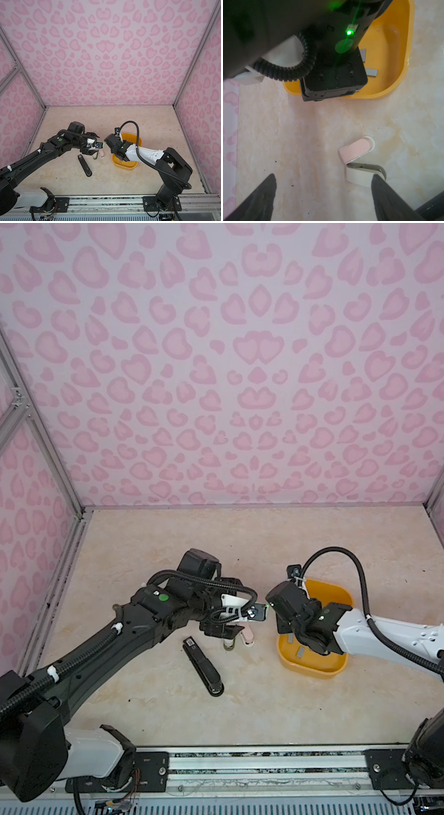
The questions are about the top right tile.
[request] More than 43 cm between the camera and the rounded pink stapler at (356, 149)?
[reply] Nope.
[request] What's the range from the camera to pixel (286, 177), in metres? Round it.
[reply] About 0.32 m.
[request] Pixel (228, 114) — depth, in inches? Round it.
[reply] Its depth is about 18 in.
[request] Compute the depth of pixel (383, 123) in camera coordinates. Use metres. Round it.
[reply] About 0.23 m.
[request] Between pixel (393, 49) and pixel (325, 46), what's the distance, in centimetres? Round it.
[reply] About 19 cm apart.
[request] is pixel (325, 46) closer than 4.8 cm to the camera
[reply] Nope.
